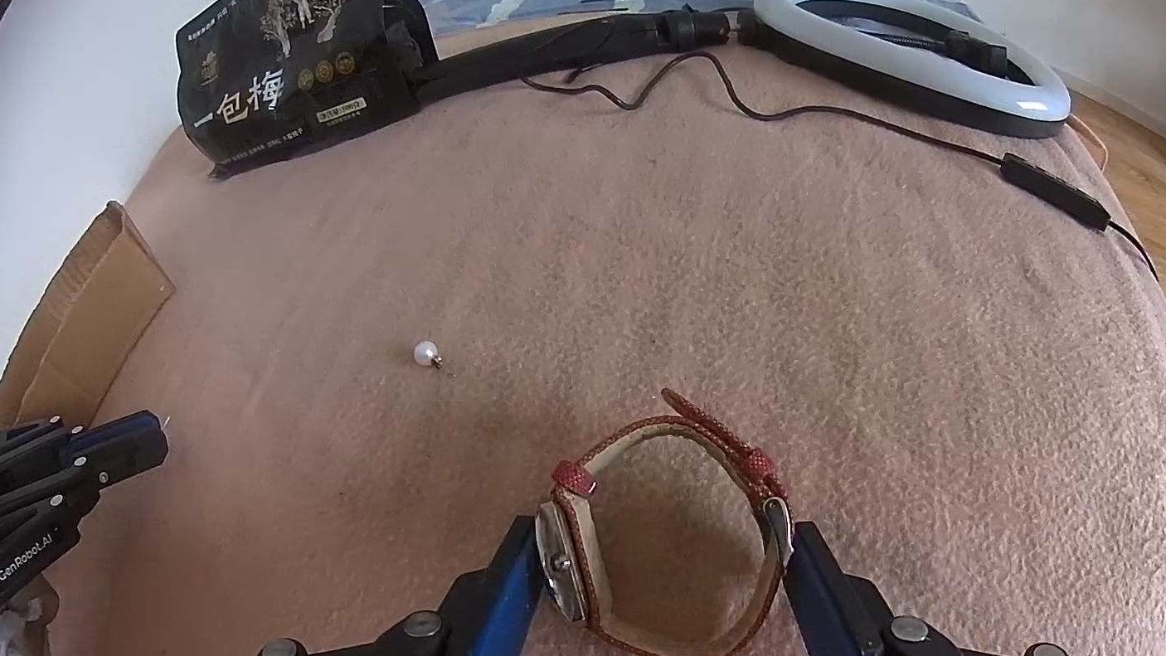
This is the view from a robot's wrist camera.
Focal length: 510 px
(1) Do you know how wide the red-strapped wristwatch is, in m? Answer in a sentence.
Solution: To grasp the red-strapped wristwatch, the gripper must open about 0.058 m.
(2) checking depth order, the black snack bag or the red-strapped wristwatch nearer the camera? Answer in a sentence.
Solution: Out of the black snack bag and the red-strapped wristwatch, closest to the camera is the red-strapped wristwatch.
